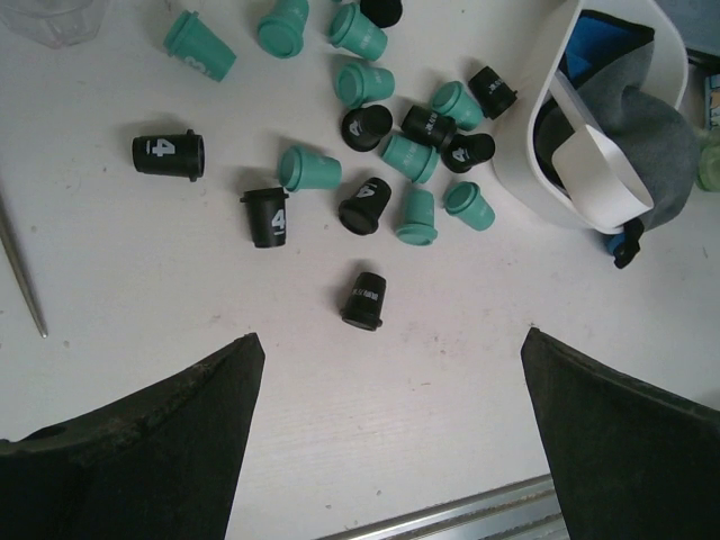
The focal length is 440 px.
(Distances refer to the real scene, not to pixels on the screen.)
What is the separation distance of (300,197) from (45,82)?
0.189m

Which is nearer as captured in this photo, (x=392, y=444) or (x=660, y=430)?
(x=660, y=430)

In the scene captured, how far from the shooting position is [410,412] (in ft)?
1.332

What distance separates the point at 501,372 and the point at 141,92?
40.2cm

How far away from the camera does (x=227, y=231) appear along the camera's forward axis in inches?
13.45

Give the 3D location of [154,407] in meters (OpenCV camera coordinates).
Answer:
(-0.040, 0.026, 0.084)

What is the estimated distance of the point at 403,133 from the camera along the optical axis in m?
0.399

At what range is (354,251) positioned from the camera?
0.384 metres

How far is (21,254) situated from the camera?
0.290 metres

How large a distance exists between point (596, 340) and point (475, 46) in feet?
1.133

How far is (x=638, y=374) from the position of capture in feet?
1.731

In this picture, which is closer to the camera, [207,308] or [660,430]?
[660,430]

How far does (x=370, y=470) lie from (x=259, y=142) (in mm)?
297

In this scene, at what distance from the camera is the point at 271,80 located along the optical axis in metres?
0.353

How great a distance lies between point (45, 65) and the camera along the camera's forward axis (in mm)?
293

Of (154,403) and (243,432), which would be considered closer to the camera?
(154,403)

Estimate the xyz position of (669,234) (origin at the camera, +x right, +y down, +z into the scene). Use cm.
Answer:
(39.2, -4.7, 55.3)

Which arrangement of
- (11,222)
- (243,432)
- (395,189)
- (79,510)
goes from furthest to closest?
(395,189), (11,222), (243,432), (79,510)

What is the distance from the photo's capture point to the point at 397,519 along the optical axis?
40.1 cm

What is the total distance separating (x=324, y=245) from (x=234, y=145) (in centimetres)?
10.7

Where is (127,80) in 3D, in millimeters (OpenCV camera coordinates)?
(-167, -137, 313)

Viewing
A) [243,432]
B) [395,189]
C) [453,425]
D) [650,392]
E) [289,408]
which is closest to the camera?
[650,392]

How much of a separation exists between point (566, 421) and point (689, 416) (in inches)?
1.63
